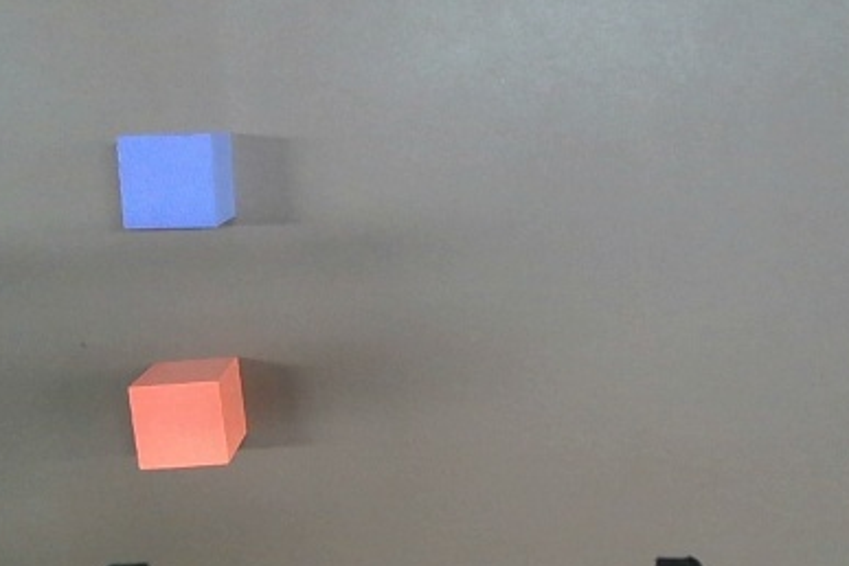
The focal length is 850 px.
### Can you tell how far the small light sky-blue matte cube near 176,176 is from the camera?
21.4 inches

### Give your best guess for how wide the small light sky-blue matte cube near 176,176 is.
2.8 inches

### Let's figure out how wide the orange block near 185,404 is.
2.9 inches

